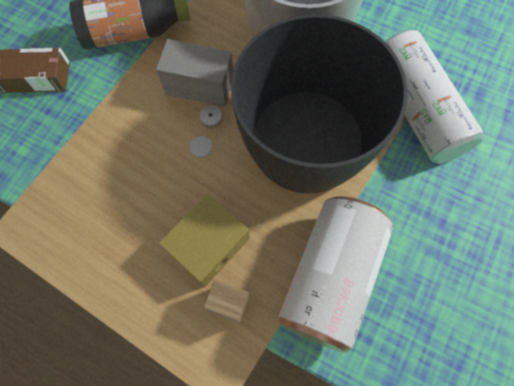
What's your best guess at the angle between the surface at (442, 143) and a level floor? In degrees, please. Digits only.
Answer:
51
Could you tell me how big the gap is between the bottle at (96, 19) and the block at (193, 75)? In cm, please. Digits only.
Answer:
3.2
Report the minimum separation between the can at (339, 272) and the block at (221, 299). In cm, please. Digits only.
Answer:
3.1
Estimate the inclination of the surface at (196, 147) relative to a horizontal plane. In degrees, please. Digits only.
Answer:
0
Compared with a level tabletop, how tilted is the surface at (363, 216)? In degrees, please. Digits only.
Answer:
3
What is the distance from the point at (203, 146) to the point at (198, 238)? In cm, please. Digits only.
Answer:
11.3
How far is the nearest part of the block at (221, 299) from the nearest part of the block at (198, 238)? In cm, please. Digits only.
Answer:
0.8
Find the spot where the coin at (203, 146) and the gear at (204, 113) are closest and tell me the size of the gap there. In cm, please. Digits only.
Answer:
1.1
